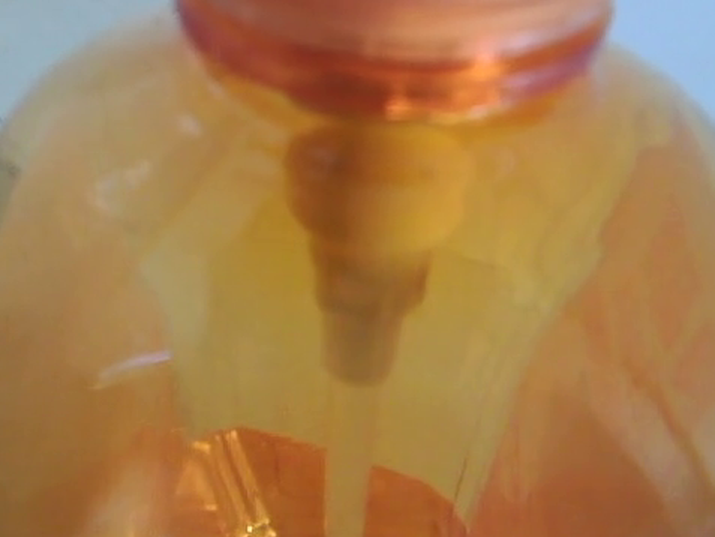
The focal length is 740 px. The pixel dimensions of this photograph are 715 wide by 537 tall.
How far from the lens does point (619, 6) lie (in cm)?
34.4

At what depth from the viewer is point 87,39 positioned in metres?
0.375

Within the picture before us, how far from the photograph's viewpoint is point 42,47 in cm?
35.3

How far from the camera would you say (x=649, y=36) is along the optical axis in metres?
0.345

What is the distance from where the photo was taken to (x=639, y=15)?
13.46 inches

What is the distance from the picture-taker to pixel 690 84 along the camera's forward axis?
1.144 feet

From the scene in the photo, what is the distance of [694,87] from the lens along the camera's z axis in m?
0.349
